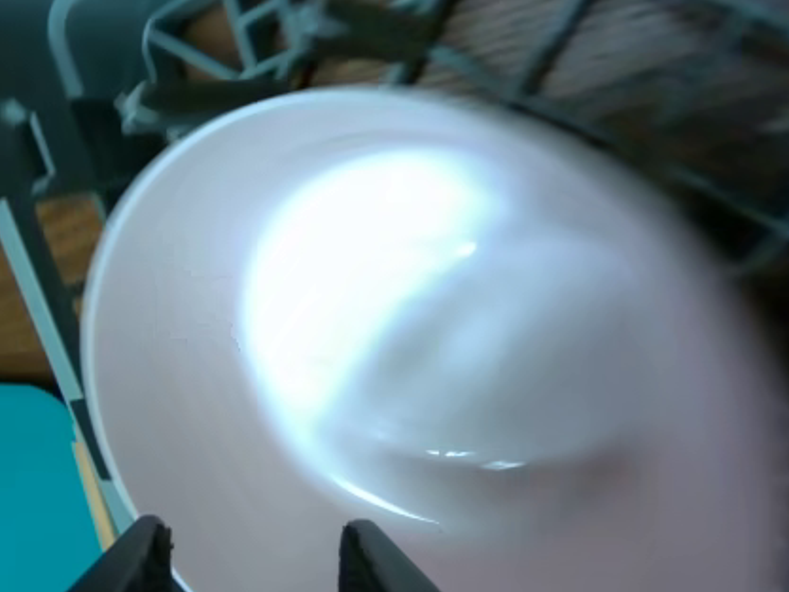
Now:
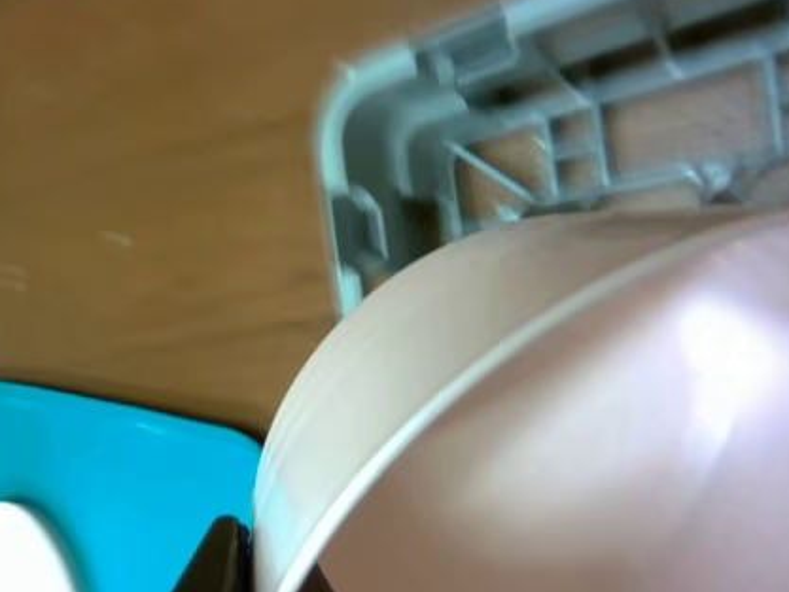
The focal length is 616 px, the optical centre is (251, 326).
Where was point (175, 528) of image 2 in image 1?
[13, 494]
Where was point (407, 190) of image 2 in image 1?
[76, 89]
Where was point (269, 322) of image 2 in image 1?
hidden
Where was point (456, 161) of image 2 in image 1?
[151, 47]
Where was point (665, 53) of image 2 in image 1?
out of view
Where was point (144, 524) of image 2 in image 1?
out of view
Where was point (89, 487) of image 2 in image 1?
out of view
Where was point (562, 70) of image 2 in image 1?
out of view
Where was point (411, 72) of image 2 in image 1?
out of view
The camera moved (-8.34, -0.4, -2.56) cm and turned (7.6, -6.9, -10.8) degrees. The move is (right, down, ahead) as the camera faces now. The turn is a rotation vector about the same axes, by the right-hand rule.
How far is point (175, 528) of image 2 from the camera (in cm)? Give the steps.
Same point in image 1: (13, 494)
Lens distortion: small
Without the rotation = (13, 494) rotated by (-7.6, 6.9, 10.8) degrees = (52, 534)
Disparity in x = 52 - 175 = -123 px
Pixels from centre = 52 - 251 = -199 px
Depth = (focal length · move right - pixels from centre · move ahead) / disparity = (616 · (-8.34) - (-199) · (-2.56)) / (-123) = (-5137.44 - 509.44) / (-123) = -5646.88 / (-123) = 45.9 cm
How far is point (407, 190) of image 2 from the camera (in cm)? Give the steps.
Same point in image 1: (76, 89)
Lens distortion: small
Without the rotation = (76, 89) rotated by (-7.6, 6.9, 10.8) degrees = (196, 163)
Disparity in x = 196 - 407 = -211 px
Pixels from centre = 196 - 251 = -55 px
Depth = (focal length · move right - pixels from centre · move ahead) / disparity = (616 · (-8.34) - (-55) · (-2.56)) / (-211) = (-5137.44 - 140.8) / (-211) = -5278.24 / (-211) = 25.0 cm
